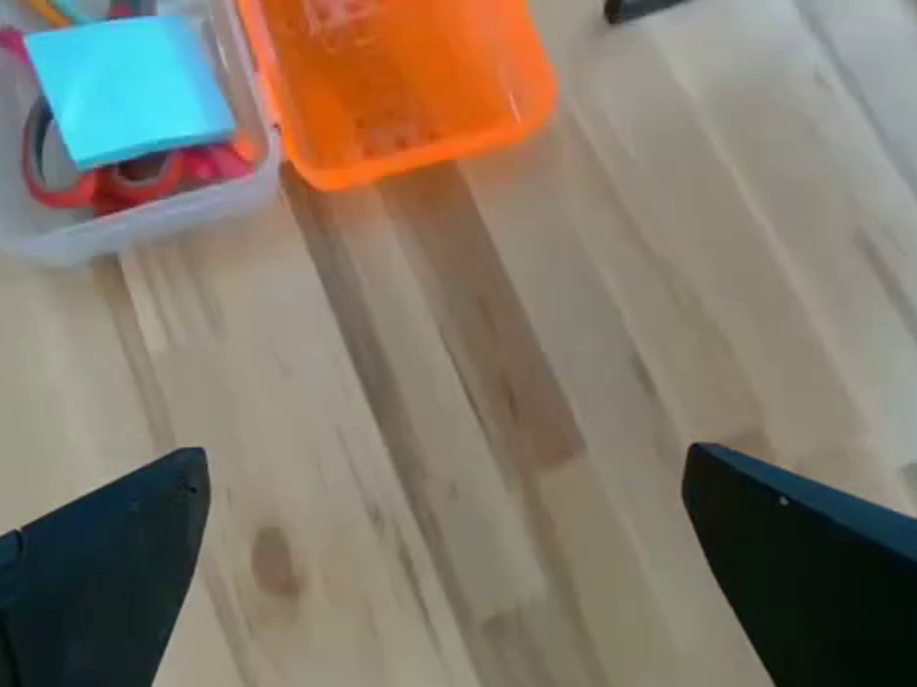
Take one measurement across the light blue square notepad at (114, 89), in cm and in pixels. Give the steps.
Actual size ≈ 7.4 cm
Edge pixels: (51, 103), (211, 68)
Apparent size = sqrt((211 - 51)^2 + (103 - 68)^2) = 164 px
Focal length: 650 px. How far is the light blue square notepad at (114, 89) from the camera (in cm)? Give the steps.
Depth = focal length * actual size / apparent size = 650 * 7.4 / 164 = 29.3 cm
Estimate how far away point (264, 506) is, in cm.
29.1
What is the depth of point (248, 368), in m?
0.303
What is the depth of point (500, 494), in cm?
29.7
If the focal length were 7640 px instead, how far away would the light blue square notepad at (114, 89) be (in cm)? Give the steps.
Depth = focal length * actual size / apparent size = 7640 * 7.4 / 164 = 344.7 cm
